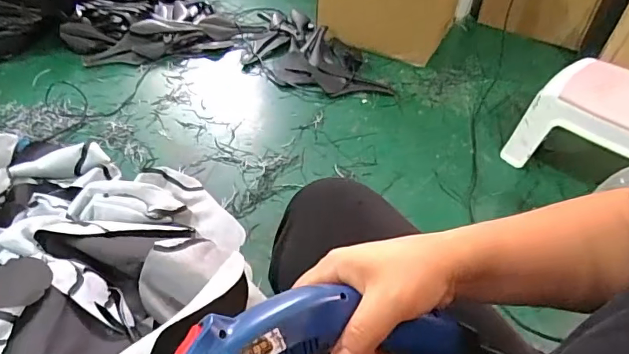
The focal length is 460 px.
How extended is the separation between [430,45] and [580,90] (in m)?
1.03

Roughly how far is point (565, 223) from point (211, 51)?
124.2 centimetres

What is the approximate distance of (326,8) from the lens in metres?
1.61

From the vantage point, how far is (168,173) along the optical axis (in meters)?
1.02

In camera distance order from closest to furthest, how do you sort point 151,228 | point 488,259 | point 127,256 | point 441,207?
point 488,259, point 127,256, point 151,228, point 441,207

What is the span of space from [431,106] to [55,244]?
985 millimetres

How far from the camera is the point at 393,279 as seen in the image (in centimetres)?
31.8

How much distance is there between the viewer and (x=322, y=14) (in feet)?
5.29

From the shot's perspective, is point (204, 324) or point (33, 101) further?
point (33, 101)

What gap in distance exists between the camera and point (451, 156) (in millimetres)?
1157

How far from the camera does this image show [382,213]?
50.8cm

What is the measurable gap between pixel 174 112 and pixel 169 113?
16 mm

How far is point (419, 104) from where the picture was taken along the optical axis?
1308mm

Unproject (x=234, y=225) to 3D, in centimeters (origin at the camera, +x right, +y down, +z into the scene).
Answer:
(-17.4, 10.2, 97.0)

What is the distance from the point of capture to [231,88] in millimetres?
1300

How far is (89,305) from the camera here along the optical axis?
2.192 feet

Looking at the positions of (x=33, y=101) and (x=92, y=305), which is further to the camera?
(x=33, y=101)

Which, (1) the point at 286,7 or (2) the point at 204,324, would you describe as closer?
(2) the point at 204,324

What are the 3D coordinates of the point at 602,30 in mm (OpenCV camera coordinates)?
(832, -435, 1473)

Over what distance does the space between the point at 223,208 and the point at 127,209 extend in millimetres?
209

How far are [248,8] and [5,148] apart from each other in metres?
0.98

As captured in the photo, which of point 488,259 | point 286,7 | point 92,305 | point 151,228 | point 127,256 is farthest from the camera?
point 286,7

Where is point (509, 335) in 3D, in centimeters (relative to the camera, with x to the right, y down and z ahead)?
(17.0, 14.1, 45.5)
